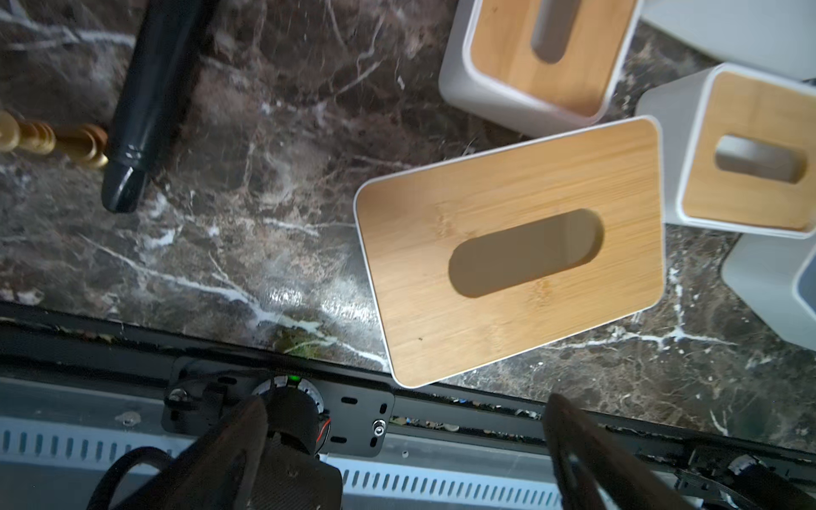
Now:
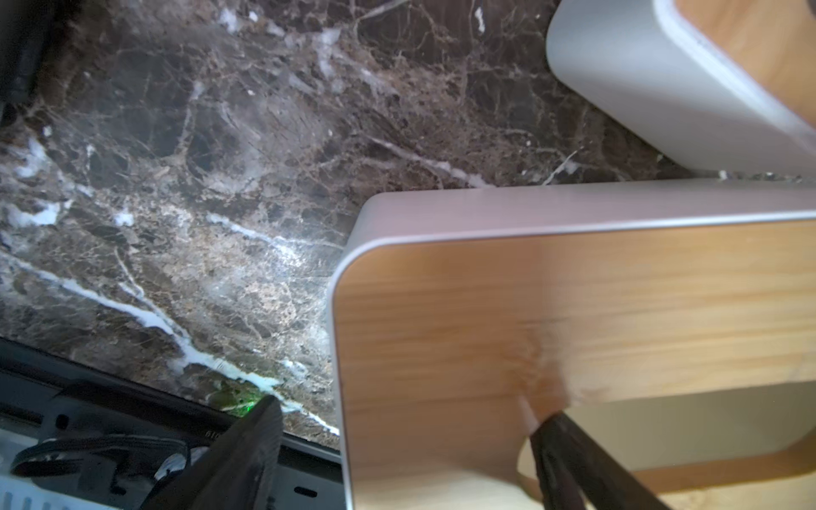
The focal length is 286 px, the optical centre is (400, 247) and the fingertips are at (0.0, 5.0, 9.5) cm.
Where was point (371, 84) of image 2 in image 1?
[348, 126]
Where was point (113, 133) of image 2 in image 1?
[205, 181]
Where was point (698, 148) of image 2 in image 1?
[529, 126]
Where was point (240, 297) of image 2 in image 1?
[288, 269]
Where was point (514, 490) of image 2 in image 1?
[447, 288]
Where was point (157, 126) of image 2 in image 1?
[230, 172]
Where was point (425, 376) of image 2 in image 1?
[395, 236]
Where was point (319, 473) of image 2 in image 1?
[356, 384]
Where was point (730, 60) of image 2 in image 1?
[509, 85]
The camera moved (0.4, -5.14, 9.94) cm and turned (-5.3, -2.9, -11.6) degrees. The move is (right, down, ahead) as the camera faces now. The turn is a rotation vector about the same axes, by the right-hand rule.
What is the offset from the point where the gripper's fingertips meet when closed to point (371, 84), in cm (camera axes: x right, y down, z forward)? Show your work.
Match in image 1: (348, 126)
Lens distortion: small, but non-square pixels can throw off triangulation
Depth ≈ 13.9 cm
Right of the camera ≈ -1.4 cm
Down from the camera ≈ -7.4 cm
From the fingertips = (right, down, depth) - fingertips = (-1.4, -7.4, 13.9) - (0.0, 5.0, 9.5) = (-1.4, -12.4, 4.4) cm
Is that point where the fingertips would close? no
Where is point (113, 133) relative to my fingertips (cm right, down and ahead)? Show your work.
Match in image 1: (205, 181)
Lens distortion: small
Without the rotation = (205, 181) rotated by (5.3, 2.9, 11.6) degrees = (239, 118)
Shift in x = 239 - 113 = 126 px
Pixels from centre = 239 - 400 = -161 px
Depth = (focal length * move right - pixels from centre * move ahead) / shift = (286 * 0.4 - (-161) * 9.94) / 126 = (114.4 - (-1600.34)) / 126 = 1714.74 / 126 = 13.6 cm
Right of the camera ≈ -13.7 cm
Down from the camera ≈ -5.1 cm
From the fingertips = (right, down, depth) - fingertips = (-13.7, -5.1, 13.6) - (0.0, 5.0, 9.5) = (-13.7, -10.1, 4.1) cm
Is that point where the fingertips would close? no
